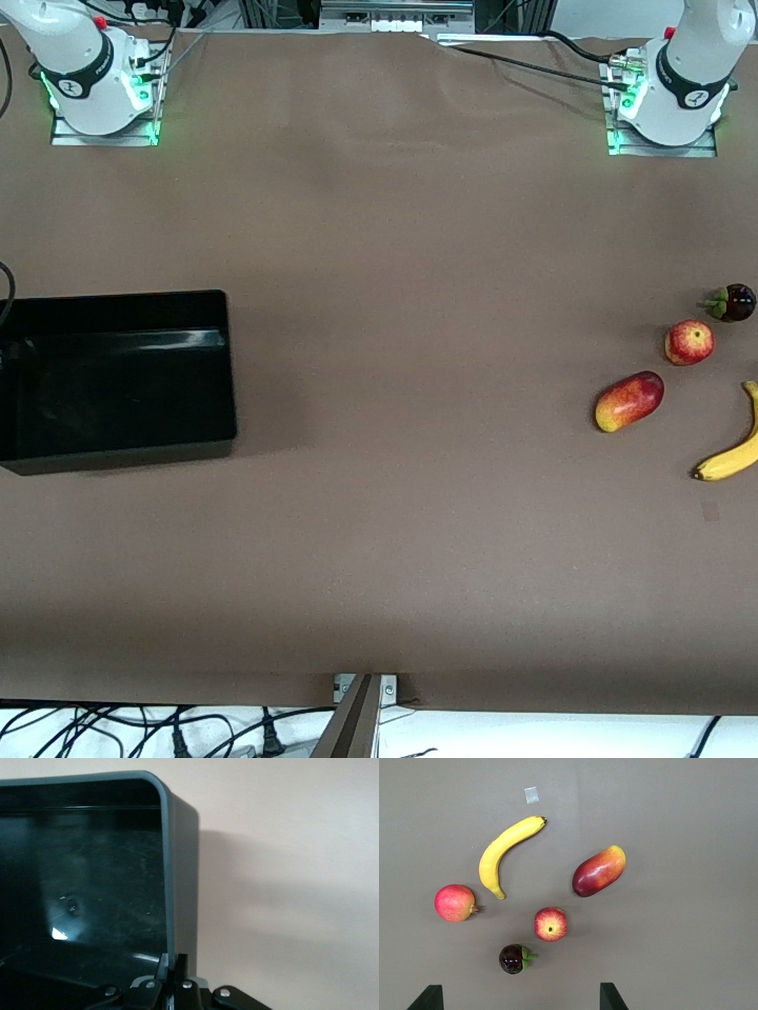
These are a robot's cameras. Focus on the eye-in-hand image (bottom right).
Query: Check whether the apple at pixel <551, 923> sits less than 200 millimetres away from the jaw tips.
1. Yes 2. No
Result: 2
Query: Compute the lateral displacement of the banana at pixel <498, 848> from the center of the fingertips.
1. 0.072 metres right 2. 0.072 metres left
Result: 2
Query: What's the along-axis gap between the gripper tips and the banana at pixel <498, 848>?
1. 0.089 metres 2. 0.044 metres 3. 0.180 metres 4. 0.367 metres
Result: 4
